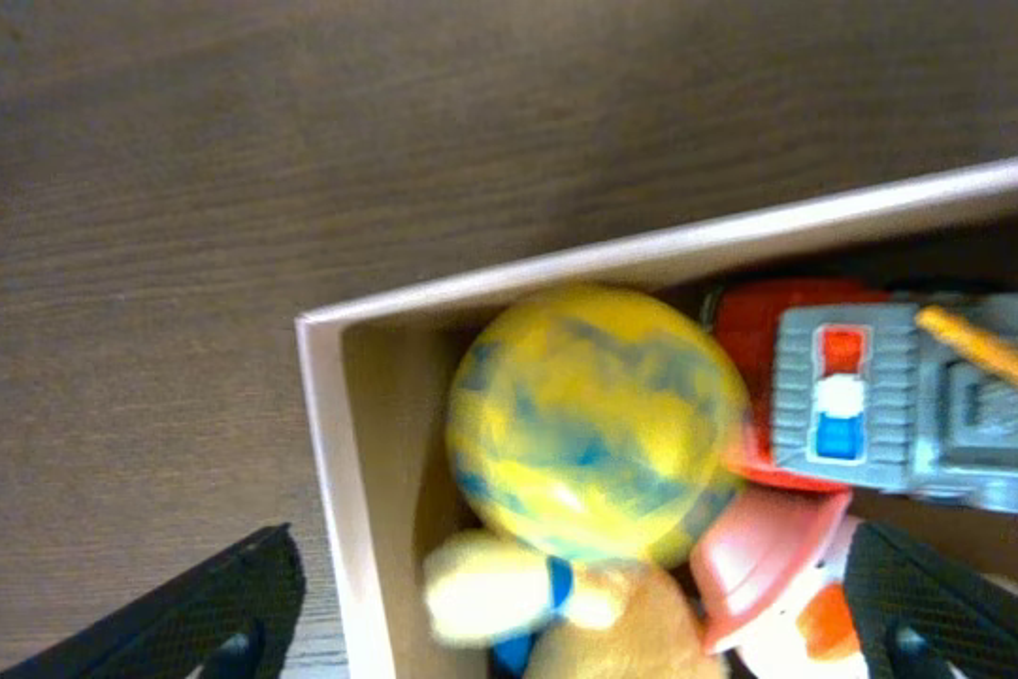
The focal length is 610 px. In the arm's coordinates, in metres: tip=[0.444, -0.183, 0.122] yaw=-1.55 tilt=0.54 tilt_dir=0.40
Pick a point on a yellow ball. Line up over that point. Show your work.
Yellow ball: pixel (600, 402)
Spot straight below the gripper: (614, 501)
Error right in the image ≈ -0.004 m
Error up in the image ≈ 0.022 m
Image right, in the arm's axes = (cos(yaw), sin(yaw)) = (cos(-1.55), sin(-1.55)) = (0.021, -1.000)
Image up, in the arm's axes = (-sin(yaw), cos(yaw)) = (1.000, 0.021)
Move = error right × image right + error up × image up = -0.004 × (0.021, -1.000) + 0.022 × (1.000, 0.021) = (0.022, 0.004) m
New position = tip + move = (0.444, -0.183) + (0.022, 0.004) = (0.466, -0.179) m
Distance to move = √(0.022² + 0.004²) = 0.022 m
Lined up before moving (within 0.02 m)? 0.022 ≥ 0.02, so no
